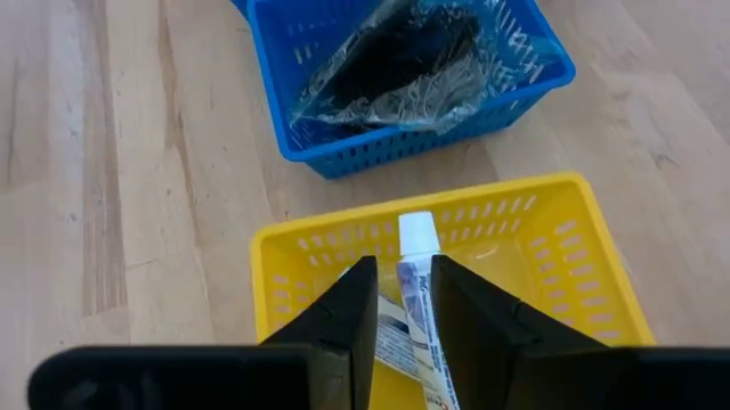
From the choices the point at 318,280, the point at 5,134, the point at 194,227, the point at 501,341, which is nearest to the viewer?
the point at 501,341

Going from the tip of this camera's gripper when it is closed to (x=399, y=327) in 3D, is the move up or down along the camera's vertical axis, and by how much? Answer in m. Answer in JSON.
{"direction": "down", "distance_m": 0.040}

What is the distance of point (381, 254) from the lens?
19.9 cm

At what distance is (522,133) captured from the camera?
235 mm

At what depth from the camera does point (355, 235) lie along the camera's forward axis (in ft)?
0.573

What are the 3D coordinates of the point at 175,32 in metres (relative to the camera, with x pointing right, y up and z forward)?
(-0.148, 0.135, 0.283)

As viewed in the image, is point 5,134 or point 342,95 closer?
point 342,95

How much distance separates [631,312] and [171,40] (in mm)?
333

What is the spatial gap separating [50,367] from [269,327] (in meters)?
0.121

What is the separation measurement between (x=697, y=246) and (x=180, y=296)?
0.964ft

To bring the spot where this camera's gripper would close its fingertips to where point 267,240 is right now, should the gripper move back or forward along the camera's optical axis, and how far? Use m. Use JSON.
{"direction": "forward", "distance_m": 0.054}

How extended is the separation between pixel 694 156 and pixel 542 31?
127 mm

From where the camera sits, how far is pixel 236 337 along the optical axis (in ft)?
0.665

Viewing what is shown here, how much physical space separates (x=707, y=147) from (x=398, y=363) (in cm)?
22.8

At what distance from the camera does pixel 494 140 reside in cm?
23.5

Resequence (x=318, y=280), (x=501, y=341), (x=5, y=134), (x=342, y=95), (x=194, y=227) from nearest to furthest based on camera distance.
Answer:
(x=501, y=341), (x=342, y=95), (x=318, y=280), (x=194, y=227), (x=5, y=134)

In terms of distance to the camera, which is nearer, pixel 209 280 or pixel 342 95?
pixel 342 95

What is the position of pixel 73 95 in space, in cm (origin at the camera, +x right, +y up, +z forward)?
(-21.5, 8.2, 26.7)

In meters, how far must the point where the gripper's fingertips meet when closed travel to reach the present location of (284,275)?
0.081

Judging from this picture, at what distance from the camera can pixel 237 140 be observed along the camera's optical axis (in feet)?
0.808

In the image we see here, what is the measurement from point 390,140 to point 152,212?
158 millimetres

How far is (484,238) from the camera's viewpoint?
20.5 centimetres

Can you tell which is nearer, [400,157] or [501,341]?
[501,341]

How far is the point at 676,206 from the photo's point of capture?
212 millimetres

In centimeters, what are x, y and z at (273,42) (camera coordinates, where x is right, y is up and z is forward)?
(-5.5, 9.7, 21.6)

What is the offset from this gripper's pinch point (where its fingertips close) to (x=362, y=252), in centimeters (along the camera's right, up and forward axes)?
(-1.3, -0.5, 8.3)

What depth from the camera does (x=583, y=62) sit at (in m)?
0.250
